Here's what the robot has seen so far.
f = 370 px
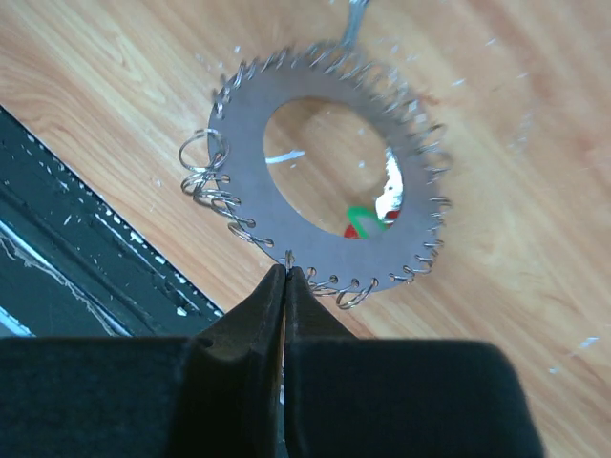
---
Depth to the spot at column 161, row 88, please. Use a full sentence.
From where the picture was taken, the spot at column 161, row 88 is about 243 millimetres away.
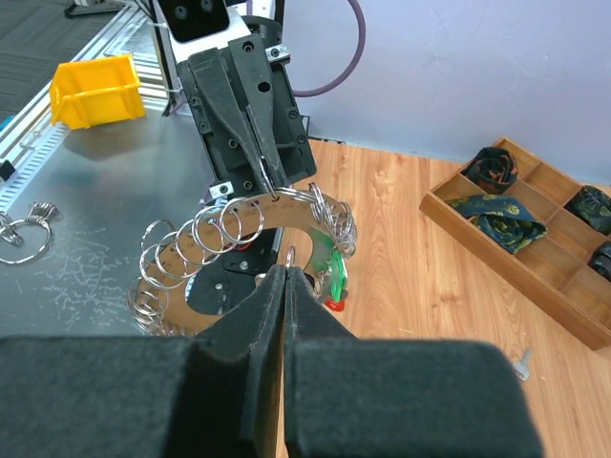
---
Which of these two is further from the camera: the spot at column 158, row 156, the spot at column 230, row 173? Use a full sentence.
Of the spot at column 158, row 156 and the spot at column 230, row 173, the more distant from the viewpoint is the spot at column 158, row 156.
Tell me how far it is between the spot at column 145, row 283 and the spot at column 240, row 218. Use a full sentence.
The distance separating the spot at column 145, row 283 and the spot at column 240, row 218 is roughly 59 millimetres.
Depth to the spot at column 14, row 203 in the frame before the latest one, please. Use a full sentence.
Looking through the camera, the spot at column 14, row 203 in the frame before the latest one is about 264 millimetres away.
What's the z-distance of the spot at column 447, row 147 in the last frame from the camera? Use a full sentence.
The spot at column 447, row 147 in the last frame lies at roughly 831 millimetres from the camera.
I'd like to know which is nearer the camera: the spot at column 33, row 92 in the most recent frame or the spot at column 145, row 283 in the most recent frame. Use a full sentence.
Looking at the spot at column 33, row 92 in the most recent frame and the spot at column 145, row 283 in the most recent frame, the camera sits closer to the spot at column 145, row 283 in the most recent frame.
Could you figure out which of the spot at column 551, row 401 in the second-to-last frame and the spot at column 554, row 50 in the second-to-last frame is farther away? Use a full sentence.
Between the spot at column 551, row 401 in the second-to-last frame and the spot at column 554, row 50 in the second-to-last frame, the greater distance from the camera belongs to the spot at column 551, row 401 in the second-to-last frame.
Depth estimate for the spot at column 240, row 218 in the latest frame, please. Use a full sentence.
The depth of the spot at column 240, row 218 in the latest frame is 178 millimetres.
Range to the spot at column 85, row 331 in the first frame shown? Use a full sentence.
The spot at column 85, row 331 in the first frame shown lies at roughly 281 millimetres from the camera.
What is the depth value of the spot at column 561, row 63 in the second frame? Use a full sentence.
The spot at column 561, row 63 in the second frame appears at a camera distance of 649 millimetres.
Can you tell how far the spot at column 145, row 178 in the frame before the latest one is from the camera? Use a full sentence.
The distance between the lens and the spot at column 145, row 178 in the frame before the latest one is 256 millimetres.
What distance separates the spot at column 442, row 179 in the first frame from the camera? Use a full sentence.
The camera is separated from the spot at column 442, row 179 in the first frame by 249 millimetres.
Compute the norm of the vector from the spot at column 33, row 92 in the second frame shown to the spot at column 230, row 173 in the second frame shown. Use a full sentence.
The straight-line distance between the spot at column 33, row 92 in the second frame shown and the spot at column 230, row 173 in the second frame shown is 2433 millimetres.
